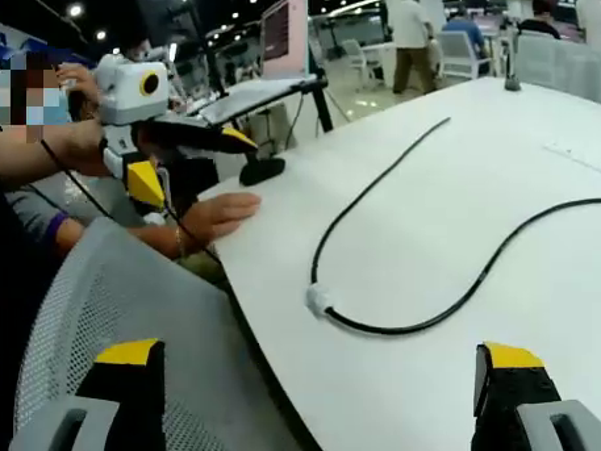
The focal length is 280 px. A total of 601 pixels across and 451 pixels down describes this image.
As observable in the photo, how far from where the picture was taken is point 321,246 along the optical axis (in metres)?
0.333

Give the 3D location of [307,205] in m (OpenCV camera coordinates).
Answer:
(0.010, -0.030, 0.425)

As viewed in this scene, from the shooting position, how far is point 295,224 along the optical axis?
0.393 meters

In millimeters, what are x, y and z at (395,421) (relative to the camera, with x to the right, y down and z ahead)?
(67, 144, 157)

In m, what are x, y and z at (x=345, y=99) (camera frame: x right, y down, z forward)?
(0.668, -1.902, 3.850)

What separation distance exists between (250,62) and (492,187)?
580.2cm

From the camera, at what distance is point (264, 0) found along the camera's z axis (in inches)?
161.35

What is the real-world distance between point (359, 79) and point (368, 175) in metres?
4.549

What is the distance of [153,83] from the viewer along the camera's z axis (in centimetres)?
23.1

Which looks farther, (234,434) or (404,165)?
(404,165)

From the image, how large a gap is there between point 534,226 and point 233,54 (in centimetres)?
600.0

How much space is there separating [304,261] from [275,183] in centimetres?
23.1

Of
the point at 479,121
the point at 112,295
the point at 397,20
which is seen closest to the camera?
the point at 112,295

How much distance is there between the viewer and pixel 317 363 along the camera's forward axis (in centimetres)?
21.8

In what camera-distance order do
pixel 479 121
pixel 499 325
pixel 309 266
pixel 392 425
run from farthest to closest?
pixel 479 121 → pixel 309 266 → pixel 499 325 → pixel 392 425

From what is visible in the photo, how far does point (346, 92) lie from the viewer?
13.784 ft

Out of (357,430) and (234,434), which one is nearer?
(357,430)

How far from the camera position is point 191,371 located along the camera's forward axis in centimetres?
22.0

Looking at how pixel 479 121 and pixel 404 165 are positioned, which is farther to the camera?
pixel 479 121

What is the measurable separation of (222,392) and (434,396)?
18.5 centimetres

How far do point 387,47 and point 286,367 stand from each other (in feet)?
13.899

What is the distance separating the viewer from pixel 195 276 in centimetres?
34.7

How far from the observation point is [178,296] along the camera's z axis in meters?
0.287
